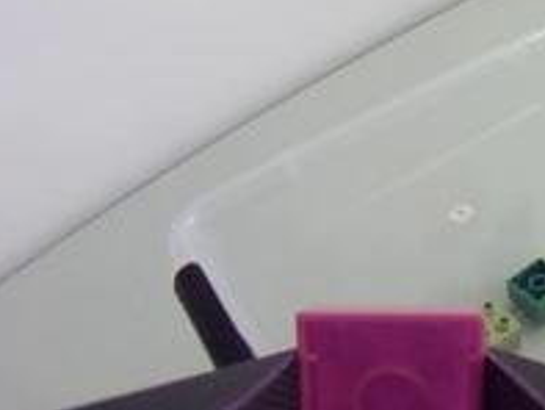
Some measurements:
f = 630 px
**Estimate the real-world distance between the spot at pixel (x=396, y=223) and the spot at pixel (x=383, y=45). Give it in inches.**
Looks like 16.9 inches.

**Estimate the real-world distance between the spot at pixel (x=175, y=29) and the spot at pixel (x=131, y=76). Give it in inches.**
Looks like 2.4 inches.

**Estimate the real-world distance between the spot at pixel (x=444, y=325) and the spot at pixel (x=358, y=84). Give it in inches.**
Looks like 23.1 inches.

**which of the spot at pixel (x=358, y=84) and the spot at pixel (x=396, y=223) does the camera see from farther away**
The spot at pixel (x=358, y=84), it's more distant.

